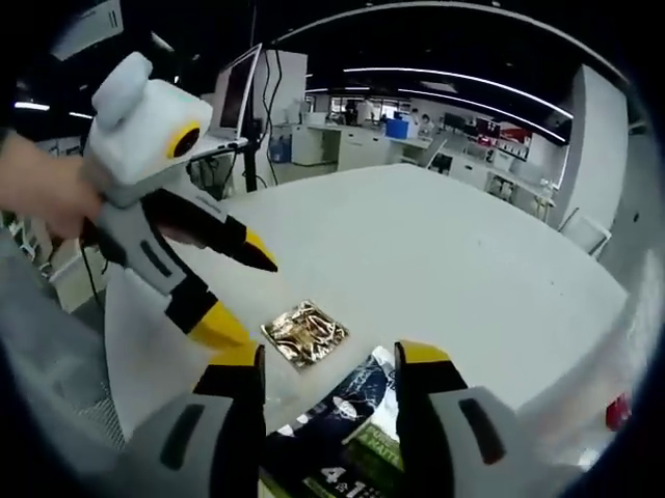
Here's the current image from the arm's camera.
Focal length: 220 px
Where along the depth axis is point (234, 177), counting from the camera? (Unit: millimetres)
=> Approx. 1807 millimetres
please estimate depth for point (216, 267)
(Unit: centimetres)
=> Approx. 27.7 centimetres
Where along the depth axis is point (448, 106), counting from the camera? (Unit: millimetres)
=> Approx. 3794 millimetres
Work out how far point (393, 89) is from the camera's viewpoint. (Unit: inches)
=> Approx. 171.8 inches
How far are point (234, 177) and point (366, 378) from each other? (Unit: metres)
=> Approx. 2.028 metres
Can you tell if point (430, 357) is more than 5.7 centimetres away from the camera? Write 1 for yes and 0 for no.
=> 1
